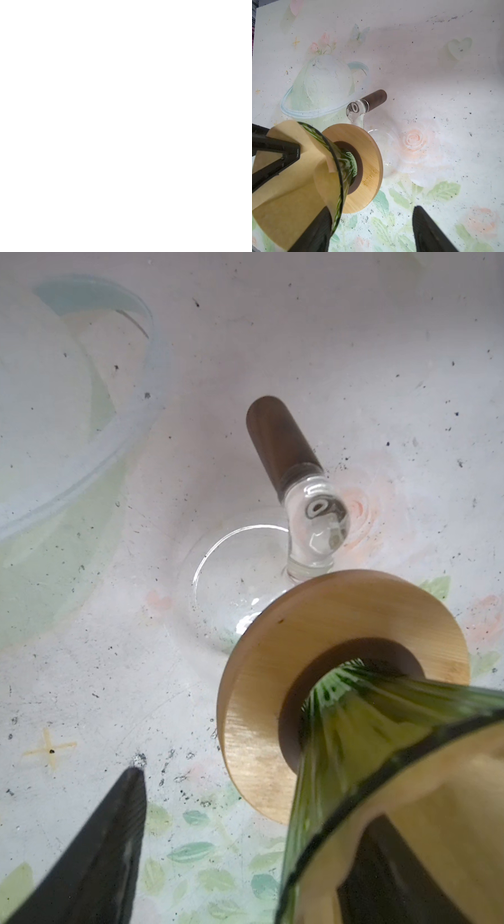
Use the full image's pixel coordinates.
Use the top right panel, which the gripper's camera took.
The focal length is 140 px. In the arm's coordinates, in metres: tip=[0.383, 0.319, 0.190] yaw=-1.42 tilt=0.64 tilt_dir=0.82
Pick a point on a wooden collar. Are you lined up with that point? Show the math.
Wooden collar: pixel (368, 152)
Spot straight below the gripper: (411, 164)
Error right in the image ~ -0.027 m
Error up in the image ~ 0.031 m
Image right, in the arm's axes = (cos(yaw), sin(yaw)) = (cos(-1.42), sin(-1.42)) = (0.150, -0.989)
Image up, in the arm's axes = (-sin(yaw), cos(yaw)) = (0.989, 0.150)
Move = error right * image right + error up * image up = -0.027 * (0.150, -0.989) + 0.031 * (0.989, 0.150) = (0.027, 0.031) m
Target = tip + move = (0.383, 0.319) + (0.027, 0.031) = (0.410, 0.350) m
Length of the move = sqrt(0.027**2 + 0.031**2) = 0.041 m
Lined up (within 0.02 m)? 0.041 >= 0.02, so no
